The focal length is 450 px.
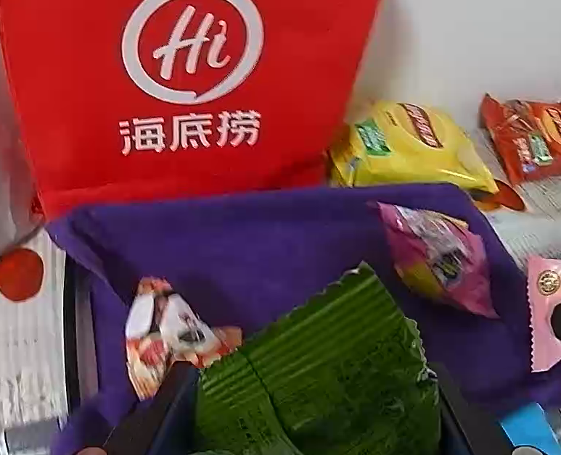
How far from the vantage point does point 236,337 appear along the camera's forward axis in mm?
286

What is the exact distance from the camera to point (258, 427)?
88 millimetres

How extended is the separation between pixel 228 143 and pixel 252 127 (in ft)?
0.066

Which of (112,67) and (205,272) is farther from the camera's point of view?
(205,272)

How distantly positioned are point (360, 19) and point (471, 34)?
257 mm

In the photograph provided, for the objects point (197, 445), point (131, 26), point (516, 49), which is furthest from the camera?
point (516, 49)

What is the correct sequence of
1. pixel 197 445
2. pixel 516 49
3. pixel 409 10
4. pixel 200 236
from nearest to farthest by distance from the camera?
pixel 197 445
pixel 200 236
pixel 409 10
pixel 516 49

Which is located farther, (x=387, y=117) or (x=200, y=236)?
(x=387, y=117)

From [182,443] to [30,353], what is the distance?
0.228 m

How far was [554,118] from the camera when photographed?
510 millimetres

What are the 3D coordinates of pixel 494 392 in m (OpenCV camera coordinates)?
(0.151, 0.116, 0.274)

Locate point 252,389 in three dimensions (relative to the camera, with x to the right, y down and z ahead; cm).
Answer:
(-0.6, 3.4, 8.9)

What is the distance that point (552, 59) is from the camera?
1.634ft

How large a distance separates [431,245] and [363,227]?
0.272ft

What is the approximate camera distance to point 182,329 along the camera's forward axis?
0.222 m

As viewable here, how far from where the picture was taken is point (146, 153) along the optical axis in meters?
0.294

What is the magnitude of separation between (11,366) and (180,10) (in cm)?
24.5

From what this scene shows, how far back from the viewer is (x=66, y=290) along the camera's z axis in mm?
258

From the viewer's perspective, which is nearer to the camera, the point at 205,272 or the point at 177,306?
the point at 177,306

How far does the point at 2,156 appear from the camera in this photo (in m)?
0.281

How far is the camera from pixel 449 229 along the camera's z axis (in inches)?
11.80

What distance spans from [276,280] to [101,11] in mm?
218

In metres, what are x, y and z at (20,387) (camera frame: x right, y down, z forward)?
(-0.170, 0.100, 0.240)
